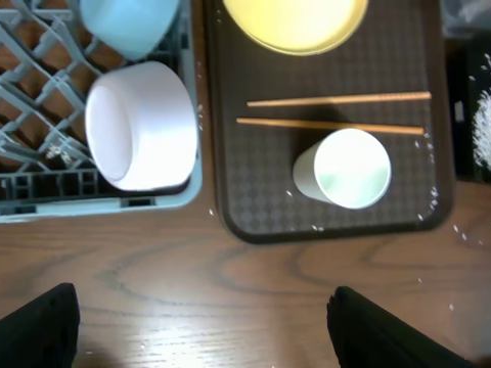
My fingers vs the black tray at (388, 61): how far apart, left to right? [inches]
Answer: 9.1 to the right
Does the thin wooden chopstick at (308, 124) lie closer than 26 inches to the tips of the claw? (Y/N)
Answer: Y
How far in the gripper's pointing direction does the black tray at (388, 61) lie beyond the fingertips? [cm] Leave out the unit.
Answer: 37.3
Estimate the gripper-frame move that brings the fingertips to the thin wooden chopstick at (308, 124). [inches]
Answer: 4.9 to the right, 1.5 down, 12.5 forward
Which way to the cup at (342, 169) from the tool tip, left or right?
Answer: right
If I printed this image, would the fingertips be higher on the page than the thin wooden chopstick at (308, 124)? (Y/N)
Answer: N
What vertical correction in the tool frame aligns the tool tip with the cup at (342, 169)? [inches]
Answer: 2.1 down
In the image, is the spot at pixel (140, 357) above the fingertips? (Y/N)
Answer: N
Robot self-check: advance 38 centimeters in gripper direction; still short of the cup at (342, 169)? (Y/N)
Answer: N
